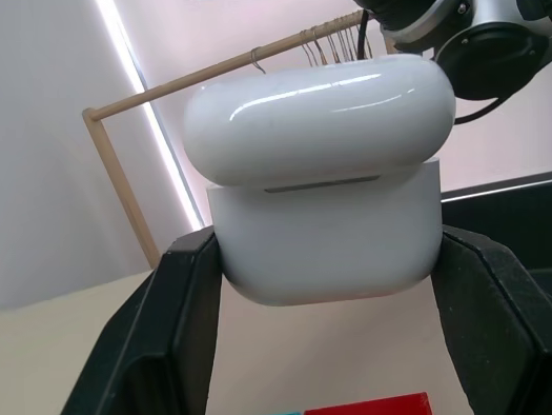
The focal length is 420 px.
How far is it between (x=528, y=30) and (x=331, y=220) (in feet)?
0.864

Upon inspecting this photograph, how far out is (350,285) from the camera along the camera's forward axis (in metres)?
0.087

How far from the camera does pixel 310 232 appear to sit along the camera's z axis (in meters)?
0.086

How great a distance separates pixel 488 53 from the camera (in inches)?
10.76

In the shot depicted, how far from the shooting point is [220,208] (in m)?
0.088

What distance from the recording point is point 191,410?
6.7 centimetres

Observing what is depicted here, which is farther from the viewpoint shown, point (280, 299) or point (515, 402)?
point (280, 299)

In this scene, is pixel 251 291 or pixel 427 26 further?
pixel 427 26

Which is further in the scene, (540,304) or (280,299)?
(280,299)

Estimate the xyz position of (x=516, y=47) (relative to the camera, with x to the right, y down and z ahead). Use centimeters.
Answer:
(15.9, -10.5, 26.9)

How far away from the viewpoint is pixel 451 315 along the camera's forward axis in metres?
0.083

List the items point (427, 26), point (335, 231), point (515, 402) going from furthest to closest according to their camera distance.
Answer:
1. point (427, 26)
2. point (335, 231)
3. point (515, 402)

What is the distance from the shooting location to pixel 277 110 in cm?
7.3

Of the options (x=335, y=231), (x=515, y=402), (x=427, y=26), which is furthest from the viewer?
(x=427, y=26)

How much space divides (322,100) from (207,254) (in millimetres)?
38

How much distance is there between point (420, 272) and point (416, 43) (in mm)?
252

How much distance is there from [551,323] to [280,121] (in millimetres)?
54

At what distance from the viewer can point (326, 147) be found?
7.4 cm

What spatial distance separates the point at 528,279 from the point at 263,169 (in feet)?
0.161

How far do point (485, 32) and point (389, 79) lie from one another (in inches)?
9.69

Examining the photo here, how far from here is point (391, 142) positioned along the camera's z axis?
7.3 cm

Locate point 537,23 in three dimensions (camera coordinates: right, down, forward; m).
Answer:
(0.170, -0.119, 0.264)

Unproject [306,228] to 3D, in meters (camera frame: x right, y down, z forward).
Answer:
(0.006, 0.004, 0.086)
